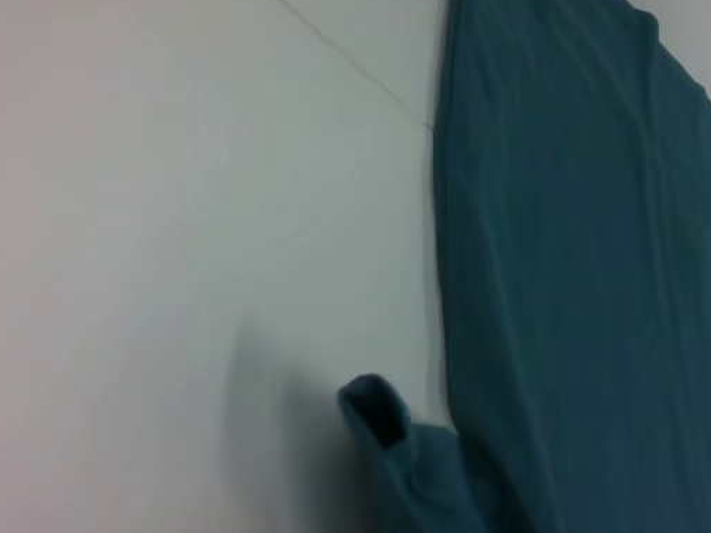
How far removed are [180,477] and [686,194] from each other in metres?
0.414

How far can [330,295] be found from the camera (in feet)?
0.826

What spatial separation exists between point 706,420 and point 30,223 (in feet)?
1.046

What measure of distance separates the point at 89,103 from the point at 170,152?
0.024 metres

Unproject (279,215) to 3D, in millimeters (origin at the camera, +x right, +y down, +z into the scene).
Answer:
(-22, -15, 252)

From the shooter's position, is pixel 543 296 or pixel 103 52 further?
pixel 543 296

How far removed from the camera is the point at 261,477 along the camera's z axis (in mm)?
204

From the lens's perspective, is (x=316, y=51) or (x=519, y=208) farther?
(x=519, y=208)

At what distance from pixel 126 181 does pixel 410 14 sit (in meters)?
0.193

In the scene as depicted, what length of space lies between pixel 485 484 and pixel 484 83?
197 mm

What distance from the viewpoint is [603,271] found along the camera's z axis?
389 millimetres

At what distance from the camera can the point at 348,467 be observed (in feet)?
0.742

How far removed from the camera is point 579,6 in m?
0.522

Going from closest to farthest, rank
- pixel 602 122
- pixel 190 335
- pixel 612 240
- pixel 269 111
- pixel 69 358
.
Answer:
pixel 69 358 < pixel 190 335 < pixel 269 111 < pixel 612 240 < pixel 602 122

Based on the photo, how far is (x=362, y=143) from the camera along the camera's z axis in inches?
11.80

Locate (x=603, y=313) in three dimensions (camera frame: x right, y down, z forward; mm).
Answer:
(107, 20, 370)

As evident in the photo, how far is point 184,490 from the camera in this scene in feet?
0.616

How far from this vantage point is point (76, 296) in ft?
0.628

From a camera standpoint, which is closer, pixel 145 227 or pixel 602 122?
pixel 145 227

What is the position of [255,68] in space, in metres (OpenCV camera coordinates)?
(-0.032, -0.063, 0.276)

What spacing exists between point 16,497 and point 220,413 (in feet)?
0.176

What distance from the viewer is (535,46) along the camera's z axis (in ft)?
1.467

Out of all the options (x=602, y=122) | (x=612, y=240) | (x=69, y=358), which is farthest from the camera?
(x=602, y=122)
